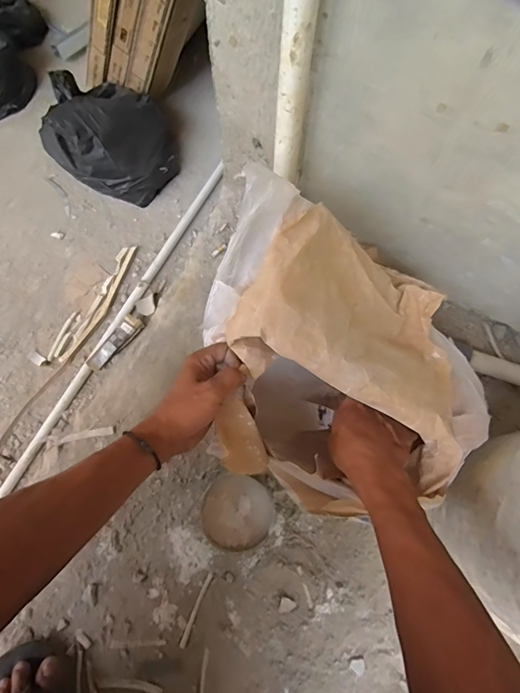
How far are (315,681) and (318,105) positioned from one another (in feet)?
2.469

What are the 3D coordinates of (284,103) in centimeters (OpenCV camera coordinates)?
(2.7, -27.4, 46.2)

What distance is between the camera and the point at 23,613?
579 millimetres

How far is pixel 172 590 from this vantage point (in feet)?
2.003

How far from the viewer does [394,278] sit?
0.599 meters

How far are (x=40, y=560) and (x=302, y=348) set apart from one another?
0.952 feet

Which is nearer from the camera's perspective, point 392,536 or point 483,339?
point 392,536

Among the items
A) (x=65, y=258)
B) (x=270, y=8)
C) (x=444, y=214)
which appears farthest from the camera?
(x=65, y=258)

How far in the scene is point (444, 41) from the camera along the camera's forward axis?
0.381m

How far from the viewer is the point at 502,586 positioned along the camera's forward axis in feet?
1.511

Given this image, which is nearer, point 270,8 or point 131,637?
point 270,8

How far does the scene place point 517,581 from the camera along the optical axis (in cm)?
42.6

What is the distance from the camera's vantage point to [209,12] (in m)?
0.469

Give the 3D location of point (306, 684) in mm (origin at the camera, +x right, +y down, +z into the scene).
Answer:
(62, 456, 586)

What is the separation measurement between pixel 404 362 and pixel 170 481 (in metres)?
0.391

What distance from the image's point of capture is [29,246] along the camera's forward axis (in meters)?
0.798

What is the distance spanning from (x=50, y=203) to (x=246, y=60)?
0.526m

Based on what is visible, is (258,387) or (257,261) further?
(258,387)

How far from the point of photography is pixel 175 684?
577 mm

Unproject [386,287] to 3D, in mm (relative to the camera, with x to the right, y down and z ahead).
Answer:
(171, -81, 567)

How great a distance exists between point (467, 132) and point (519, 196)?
10.3cm

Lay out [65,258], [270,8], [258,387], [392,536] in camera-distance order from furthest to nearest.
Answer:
[65,258]
[258,387]
[270,8]
[392,536]

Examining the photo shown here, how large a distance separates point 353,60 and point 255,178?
0.164 m
